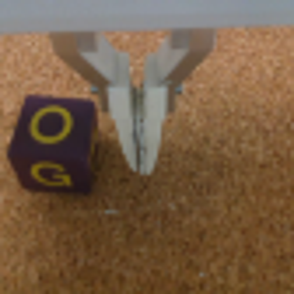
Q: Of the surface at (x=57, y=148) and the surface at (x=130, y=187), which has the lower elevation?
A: the surface at (x=130, y=187)
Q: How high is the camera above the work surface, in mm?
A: 176 mm
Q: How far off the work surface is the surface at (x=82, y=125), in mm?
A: 30 mm
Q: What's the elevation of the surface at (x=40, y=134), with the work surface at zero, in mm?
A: 30 mm
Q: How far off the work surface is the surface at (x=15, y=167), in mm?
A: 20 mm
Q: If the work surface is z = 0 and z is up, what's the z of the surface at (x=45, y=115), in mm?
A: 31 mm
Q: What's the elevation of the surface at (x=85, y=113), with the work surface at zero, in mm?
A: 30 mm
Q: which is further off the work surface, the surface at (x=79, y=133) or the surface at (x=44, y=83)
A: the surface at (x=79, y=133)
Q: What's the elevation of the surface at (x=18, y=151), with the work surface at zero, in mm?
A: 30 mm
